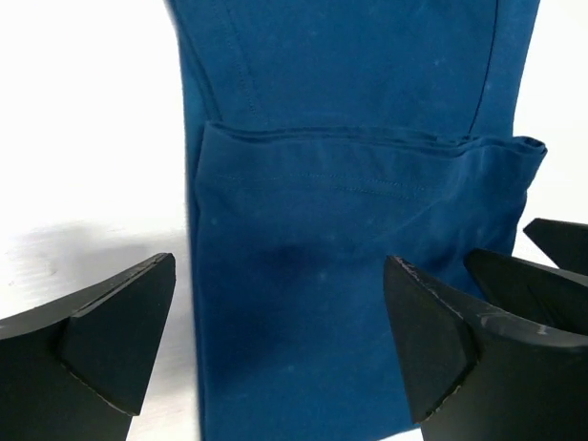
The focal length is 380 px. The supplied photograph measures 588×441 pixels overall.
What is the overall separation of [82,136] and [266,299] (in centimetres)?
12.4

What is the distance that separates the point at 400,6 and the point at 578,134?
0.672 ft

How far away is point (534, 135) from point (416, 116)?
4.83 inches

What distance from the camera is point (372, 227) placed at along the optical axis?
8.83 inches

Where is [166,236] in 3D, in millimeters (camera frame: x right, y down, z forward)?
(-65, 8, 189)

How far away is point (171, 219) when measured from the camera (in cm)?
18.9

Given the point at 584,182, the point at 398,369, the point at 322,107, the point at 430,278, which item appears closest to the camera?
the point at 430,278

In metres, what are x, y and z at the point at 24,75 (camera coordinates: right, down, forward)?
(-0.113, -0.061, 0.155)

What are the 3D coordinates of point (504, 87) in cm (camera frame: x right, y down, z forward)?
(14.5, -9.1, 25.6)

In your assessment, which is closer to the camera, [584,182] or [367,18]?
[367,18]

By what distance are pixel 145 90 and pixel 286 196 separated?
0.085 meters

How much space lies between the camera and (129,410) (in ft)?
0.361

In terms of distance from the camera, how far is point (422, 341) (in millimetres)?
104

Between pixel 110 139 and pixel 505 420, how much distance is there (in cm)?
17.8

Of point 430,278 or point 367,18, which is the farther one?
point 367,18

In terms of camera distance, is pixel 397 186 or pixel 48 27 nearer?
pixel 48 27

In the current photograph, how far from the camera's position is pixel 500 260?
0.604 feet

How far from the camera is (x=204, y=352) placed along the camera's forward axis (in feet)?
0.675

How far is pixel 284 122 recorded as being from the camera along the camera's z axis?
20.0 cm

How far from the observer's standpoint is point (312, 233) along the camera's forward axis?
21.1 centimetres

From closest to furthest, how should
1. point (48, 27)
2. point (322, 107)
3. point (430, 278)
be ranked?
point (430, 278)
point (48, 27)
point (322, 107)

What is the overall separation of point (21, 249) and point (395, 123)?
8.09 inches

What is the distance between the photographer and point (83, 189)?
171 millimetres
